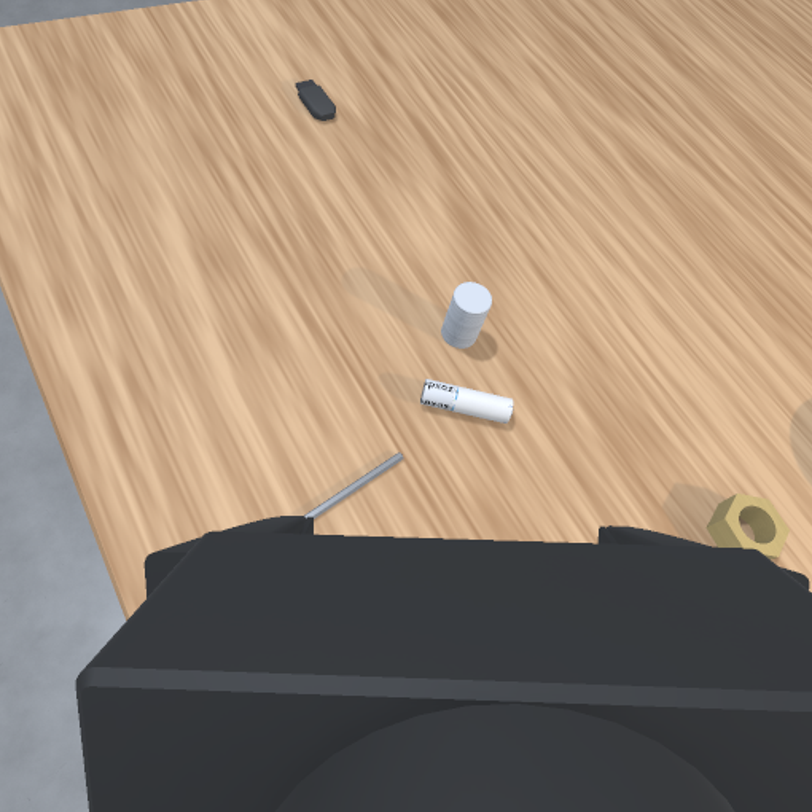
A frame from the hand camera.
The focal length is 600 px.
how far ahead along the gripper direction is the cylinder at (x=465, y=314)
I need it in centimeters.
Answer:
18.2 cm more.
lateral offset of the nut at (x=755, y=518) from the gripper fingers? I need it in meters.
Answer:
Maybe 0.173 m to the right.
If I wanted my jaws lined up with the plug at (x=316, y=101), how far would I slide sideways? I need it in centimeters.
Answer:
Probably 8.7 cm to the left.
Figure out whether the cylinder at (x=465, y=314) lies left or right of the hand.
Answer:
The answer is right.
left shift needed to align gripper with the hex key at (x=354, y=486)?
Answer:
yes
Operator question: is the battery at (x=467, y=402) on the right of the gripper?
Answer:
yes
